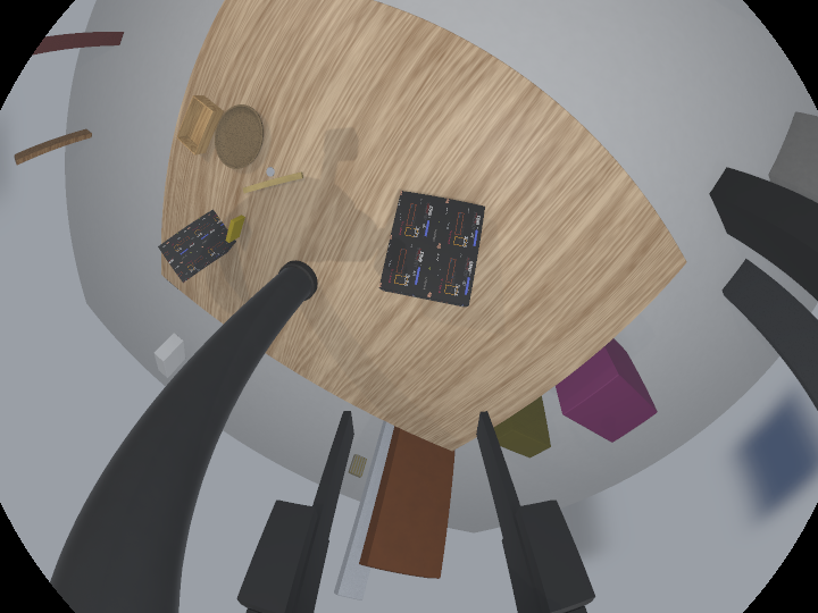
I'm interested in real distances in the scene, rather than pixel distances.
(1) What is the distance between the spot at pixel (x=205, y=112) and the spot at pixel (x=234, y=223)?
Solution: 268 millimetres
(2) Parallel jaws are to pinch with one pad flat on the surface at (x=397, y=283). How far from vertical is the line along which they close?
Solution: 36°
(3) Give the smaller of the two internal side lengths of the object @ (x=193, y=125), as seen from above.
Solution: 79 millimetres
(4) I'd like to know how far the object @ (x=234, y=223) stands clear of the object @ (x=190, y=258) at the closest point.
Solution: 14 millimetres
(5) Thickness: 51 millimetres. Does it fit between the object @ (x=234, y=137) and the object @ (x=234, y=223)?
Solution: Yes
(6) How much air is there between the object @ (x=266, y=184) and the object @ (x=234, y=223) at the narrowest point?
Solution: 50 millimetres
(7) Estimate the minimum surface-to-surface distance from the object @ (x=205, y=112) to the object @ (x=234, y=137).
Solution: 14 millimetres
